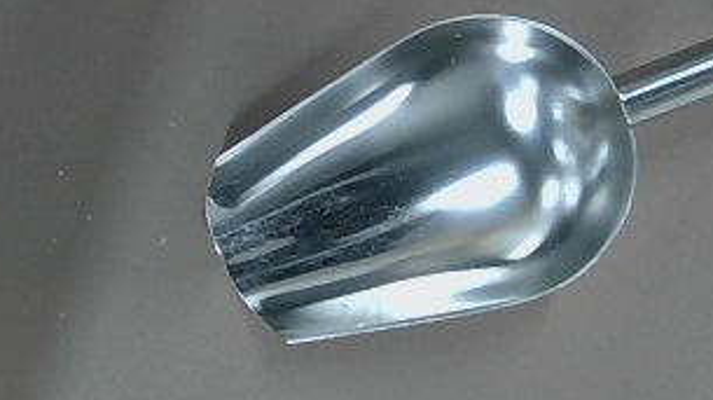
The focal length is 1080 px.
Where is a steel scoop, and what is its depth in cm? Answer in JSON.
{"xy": [428, 183], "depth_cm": 36.7}
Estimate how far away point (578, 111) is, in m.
0.36
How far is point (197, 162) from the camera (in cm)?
39.1
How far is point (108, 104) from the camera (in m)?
0.39
